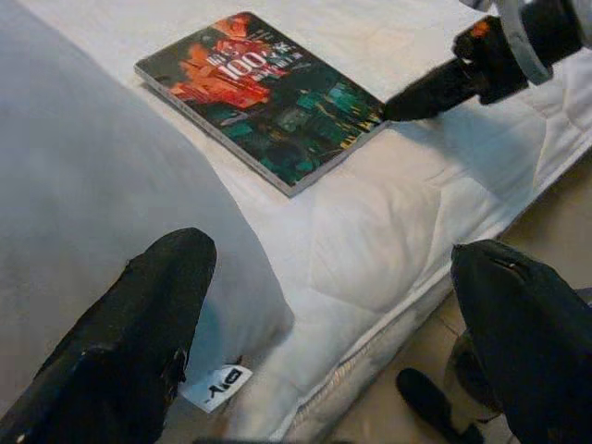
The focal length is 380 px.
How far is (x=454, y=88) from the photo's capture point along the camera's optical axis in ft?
1.020

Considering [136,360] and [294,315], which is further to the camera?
[294,315]

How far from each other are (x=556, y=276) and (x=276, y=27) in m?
0.456

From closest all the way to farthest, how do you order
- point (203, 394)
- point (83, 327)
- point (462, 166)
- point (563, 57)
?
point (83, 327) → point (203, 394) → point (563, 57) → point (462, 166)

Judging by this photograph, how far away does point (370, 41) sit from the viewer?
44.0 cm

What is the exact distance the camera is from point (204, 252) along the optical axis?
0.325 feet

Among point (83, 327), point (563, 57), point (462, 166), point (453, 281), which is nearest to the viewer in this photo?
point (83, 327)

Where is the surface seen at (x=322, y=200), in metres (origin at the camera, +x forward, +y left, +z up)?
(0.307, -0.019, 0.017)

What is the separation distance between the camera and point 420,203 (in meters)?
0.332

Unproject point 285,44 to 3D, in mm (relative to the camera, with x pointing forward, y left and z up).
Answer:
(397, 15, 186)

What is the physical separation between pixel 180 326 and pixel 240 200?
22.2 cm

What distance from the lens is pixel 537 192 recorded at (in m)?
0.412

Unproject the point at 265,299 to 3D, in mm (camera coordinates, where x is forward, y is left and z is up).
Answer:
(193, 18, -40)

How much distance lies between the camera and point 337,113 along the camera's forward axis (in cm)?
35.6

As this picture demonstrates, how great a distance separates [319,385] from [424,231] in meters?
0.155

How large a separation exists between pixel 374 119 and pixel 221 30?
0.612ft

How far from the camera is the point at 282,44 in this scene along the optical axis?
39.6cm

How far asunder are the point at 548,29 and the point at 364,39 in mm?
230

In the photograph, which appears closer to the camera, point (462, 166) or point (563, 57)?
point (563, 57)

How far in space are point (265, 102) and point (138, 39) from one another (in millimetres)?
198

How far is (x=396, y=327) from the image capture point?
13.77 inches

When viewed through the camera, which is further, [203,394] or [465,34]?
[465,34]

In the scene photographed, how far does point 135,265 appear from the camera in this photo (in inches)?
3.10
